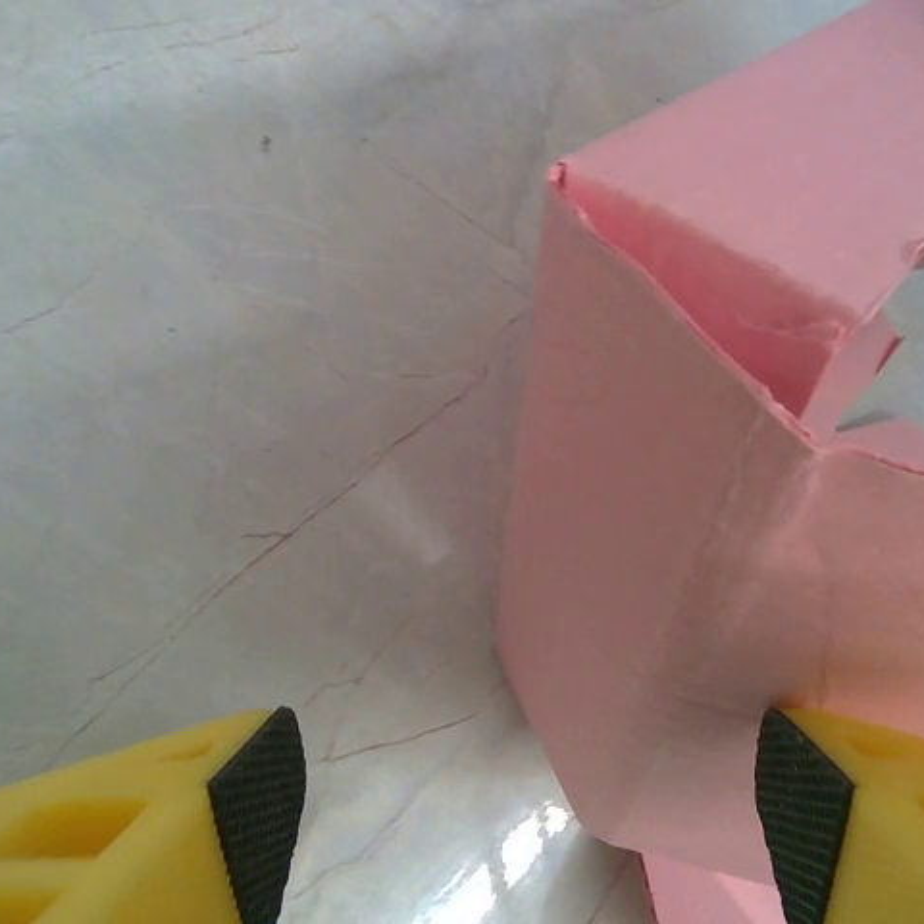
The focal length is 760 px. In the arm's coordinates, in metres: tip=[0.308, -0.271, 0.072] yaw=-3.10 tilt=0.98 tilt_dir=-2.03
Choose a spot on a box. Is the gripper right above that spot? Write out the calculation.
Box: pixel (686, 559)
Going straight down, the gripper lands at: (350, 751)
Error right in the picture ≈ 0.004 m
Error up in the picture ≈ 0.020 m
Picture right, in the arm's axes = (cos(yaw), sin(yaw)) = (cos(-3.10), sin(-3.10)) = (-0.999, -0.042)
Picture up, in the arm's axes = (-sin(yaw), cos(yaw)) = (0.042, -0.999)
Move = error right × picture right + error up × picture up = 0.004 × (-0.999, -0.042) + 0.020 × (0.042, -0.999) = (-0.003, -0.020) m
Goal = tip + move = (0.308, -0.271) + (-0.003, -0.020) = (0.305, -0.291) m
Distance to move = √((-0.003)² + (-0.020)²) = 0.02022 m
Lined up (within 0.02 m)? 0.02022 ≥ 0.02, so no
